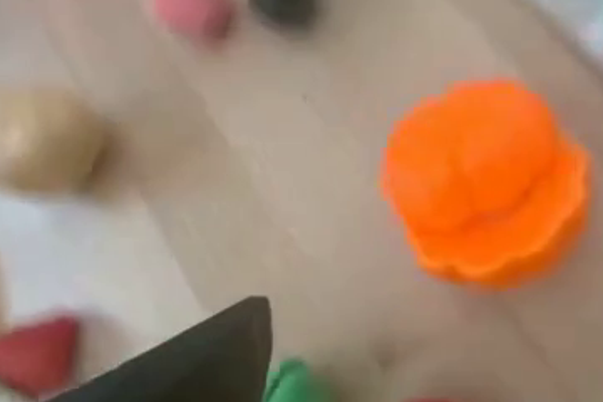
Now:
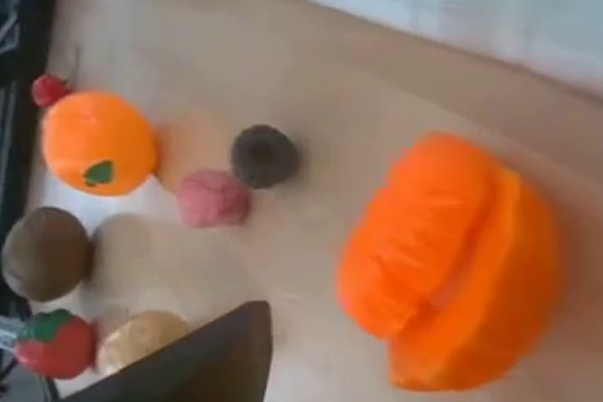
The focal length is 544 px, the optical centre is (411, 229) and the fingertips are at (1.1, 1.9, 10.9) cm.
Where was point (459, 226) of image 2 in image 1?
[529, 170]
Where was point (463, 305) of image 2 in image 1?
[510, 231]
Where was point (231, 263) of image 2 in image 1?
[178, 75]
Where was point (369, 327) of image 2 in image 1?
[405, 212]
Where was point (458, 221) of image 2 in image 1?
[529, 166]
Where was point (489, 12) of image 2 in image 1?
[592, 2]
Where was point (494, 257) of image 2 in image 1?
[556, 208]
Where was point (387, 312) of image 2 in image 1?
[450, 210]
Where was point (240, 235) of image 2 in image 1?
[203, 52]
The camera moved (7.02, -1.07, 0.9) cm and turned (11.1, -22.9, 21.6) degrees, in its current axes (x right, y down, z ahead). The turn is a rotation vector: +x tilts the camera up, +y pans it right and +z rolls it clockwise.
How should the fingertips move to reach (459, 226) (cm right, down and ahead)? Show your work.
Match in image 1: (529, 170)
Lens distortion: small
With the camera's turn undone = (529, 170) rotated by (-11.1, 22.9, -21.6) degrees = (768, 182)
Disparity in x = 768 - 459 = 309 px
Pixels from centre = 768 - 411 = 357 px
Depth = (focal length * move right - pixels from centre * move ahead) / disparity = (544 * 7.02 - 357 * 0.9) / 309 = (3818.88 - 321.3) / 309 = 3497.58 / 309 = 11.3 cm
Right of the camera = (x - centre x) * depth / focal length = (459 - 411) * 11.3 / 544 = 1.0 cm
Down from the camera = (y - centre y) * depth / focal length = (226 - 229) * 11.3 / 544 = -0.1 cm
Offset = (right, down, depth) - fingertips = (1.0, -0.1, 11.3) - (1.1, 1.9, 10.9) = (-0.1, -2.0, 0.4) cm
Between the fingers? maybe
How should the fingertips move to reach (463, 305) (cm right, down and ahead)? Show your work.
Match in image 1: (510, 231)
Lens distortion: small
With the camera's turn undone = (510, 231) rotated by (-11.1, 22.9, -21.6) degrees = (779, 256)
Disparity in x = 779 - 463 = 316 px
Pixels from centre = 779 - 411 = 368 px
Depth = (focal length * move right - pixels from centre * move ahead) / disparity = (544 * 7.02 - 368 * 0.9) / 316 = (3818.88 - 331.2) / 316 = 3487.68 / 316 = 11.0 cm
Right of the camera = (x - centre x) * depth / focal length = (463 - 411) * 11.0 / 544 = 1.1 cm
Down from the camera = (y - centre y) * depth / focal length = (305 - 229) * 11.0 / 544 = 1.5 cm
Offset = (right, down, depth) - fingertips = (1.1, 1.5, 11.0) - (1.1, 1.9, 10.9) = (0.0, -0.4, 0.1) cm
Between the fingers? yes
